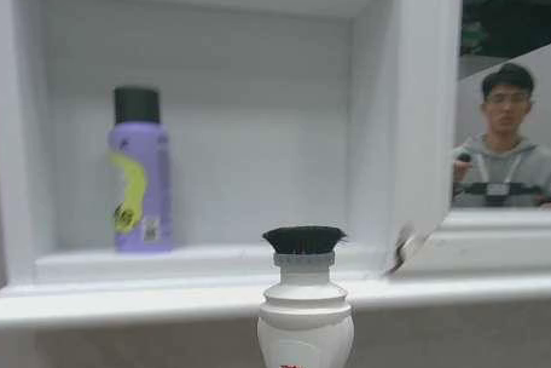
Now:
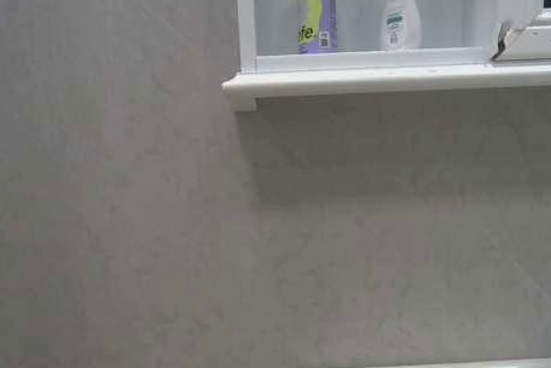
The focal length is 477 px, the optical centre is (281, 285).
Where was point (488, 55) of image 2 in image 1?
[383, 266]
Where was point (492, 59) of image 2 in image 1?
[388, 274]
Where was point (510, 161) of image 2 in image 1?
[402, 351]
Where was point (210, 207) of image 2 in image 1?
out of view
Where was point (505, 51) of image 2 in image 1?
[404, 264]
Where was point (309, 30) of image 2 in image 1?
[129, 213]
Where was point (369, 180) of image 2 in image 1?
out of view
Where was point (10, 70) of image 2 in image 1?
out of view
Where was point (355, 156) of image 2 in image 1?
[207, 353]
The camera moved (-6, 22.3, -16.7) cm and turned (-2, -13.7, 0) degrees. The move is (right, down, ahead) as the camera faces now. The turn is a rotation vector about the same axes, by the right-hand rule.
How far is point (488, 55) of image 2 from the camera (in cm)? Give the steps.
Match in image 1: (383, 266)
Lens distortion: small
Corrected for the turn = (383, 266) rotated by (2, 13.7, 0) degrees = (512, 247)
Disparity in y = 247 - 55 = 192 px
Pixels from centre = 247 - 285 = -38 px
Depth = (focal length × move down - pixels from centre × move ahead) / disparity = (477 × 22.3 - (-38) × (-16.7)) / 192 = (10637.1 - 634.6) / 192 = 10002.5 / 192 = 52.1 cm
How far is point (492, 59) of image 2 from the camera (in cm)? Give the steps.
Match in image 1: (388, 274)
Lens distortion: small
Corrected for the turn = (388, 274) rotated by (2, 13.7, 0) degrees = (517, 256)
Disparity in y = 256 - 59 = 197 px
Pixels from centre = 256 - 285 = -29 px
Depth = (focal length × move down - pixels from centre × move ahead) / disparity = (477 × 22.3 - (-29) × (-16.7)) / 197 = (10637.1 - 484.3) / 197 = 10152.8 / 197 = 51.5 cm
